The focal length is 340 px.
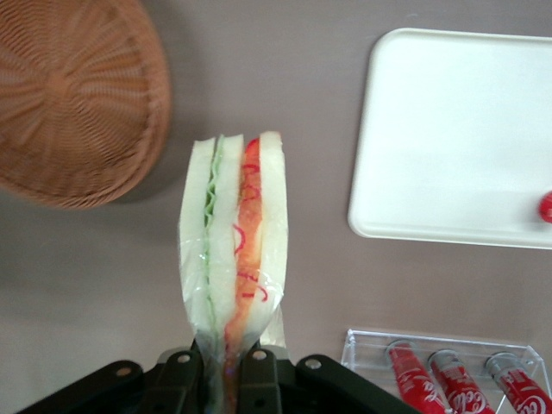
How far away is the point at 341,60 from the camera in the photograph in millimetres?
405

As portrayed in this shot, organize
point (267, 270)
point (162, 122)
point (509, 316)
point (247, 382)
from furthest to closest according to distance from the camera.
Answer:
point (509, 316), point (162, 122), point (267, 270), point (247, 382)

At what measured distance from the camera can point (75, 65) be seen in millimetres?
402

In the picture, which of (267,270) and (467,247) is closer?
(267,270)

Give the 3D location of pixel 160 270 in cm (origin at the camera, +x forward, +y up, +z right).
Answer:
(52.1, -9.2, -18.4)

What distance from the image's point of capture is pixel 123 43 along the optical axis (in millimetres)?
390

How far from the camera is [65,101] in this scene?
418mm

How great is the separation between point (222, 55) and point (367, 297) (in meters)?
0.406

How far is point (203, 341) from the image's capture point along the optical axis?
0.123 m

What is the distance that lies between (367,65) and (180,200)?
0.305 metres

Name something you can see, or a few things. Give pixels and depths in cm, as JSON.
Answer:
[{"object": "sandwich", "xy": [230, 251], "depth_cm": 12.4}, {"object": "basket", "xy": [68, 94], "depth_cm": 41.5}, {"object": "tray", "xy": [448, 138], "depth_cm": 43.1}]

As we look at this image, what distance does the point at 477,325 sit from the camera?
1.762 ft

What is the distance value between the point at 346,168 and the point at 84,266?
16.88 inches

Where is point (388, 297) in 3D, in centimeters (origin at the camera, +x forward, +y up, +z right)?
(52.5, -13.5, 17.3)

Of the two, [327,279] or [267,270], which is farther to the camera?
[327,279]

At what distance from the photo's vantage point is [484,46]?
391mm

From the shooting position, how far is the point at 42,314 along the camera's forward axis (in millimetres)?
560

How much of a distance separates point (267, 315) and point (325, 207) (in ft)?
1.186
